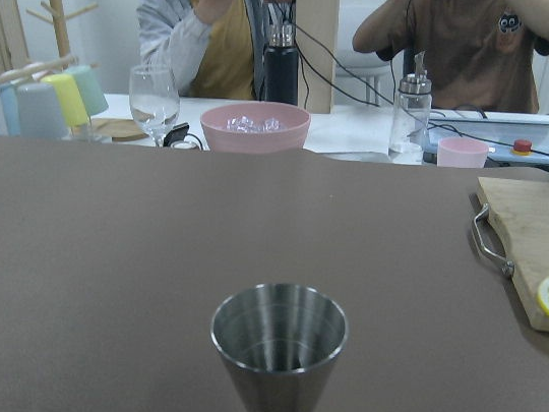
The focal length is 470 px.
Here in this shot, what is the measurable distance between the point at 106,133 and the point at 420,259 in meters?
0.826

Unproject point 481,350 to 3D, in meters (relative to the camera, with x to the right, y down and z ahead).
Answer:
(0.137, 0.096, 0.315)

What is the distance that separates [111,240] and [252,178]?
19.3 centimetres

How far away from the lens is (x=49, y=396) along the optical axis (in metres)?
0.277

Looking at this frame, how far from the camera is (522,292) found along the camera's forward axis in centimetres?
35.6

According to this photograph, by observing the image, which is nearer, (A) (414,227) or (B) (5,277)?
(B) (5,277)

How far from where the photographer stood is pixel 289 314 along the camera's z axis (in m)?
0.186

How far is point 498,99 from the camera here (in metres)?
1.501

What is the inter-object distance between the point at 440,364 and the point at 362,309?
68mm

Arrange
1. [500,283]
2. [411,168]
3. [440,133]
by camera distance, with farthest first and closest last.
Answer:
1. [440,133]
2. [411,168]
3. [500,283]

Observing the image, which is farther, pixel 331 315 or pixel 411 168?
pixel 411 168

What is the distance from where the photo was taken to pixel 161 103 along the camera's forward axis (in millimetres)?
722

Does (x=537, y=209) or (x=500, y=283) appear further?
(x=537, y=209)

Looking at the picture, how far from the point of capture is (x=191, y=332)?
32.9 centimetres

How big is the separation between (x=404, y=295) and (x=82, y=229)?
1.003ft

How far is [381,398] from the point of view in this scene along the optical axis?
0.915 ft

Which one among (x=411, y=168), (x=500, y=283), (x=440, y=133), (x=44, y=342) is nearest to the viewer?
(x=44, y=342)

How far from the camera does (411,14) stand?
1.518 m

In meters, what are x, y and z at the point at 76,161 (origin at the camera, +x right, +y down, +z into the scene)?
(-0.261, -0.059, 0.621)

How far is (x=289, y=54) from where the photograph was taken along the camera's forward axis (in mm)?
958

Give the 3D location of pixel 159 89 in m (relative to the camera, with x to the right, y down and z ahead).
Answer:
(-0.174, -0.176, 0.711)

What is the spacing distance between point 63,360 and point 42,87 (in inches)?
23.41
